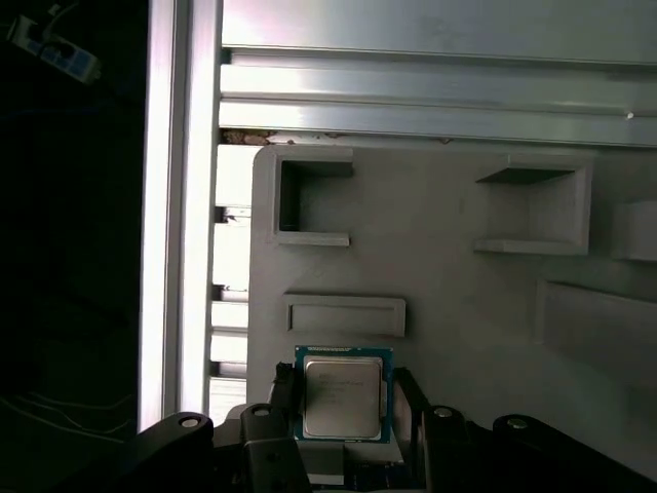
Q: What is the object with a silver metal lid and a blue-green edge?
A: It is a computer processor (CPU).
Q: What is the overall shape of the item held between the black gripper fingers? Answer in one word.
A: Square
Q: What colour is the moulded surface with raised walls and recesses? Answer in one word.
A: Grey
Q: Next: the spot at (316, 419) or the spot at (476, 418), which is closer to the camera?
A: the spot at (316, 419)
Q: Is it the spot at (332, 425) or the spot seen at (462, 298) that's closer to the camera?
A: the spot at (332, 425)
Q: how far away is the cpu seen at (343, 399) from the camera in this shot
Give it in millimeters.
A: about 153 mm
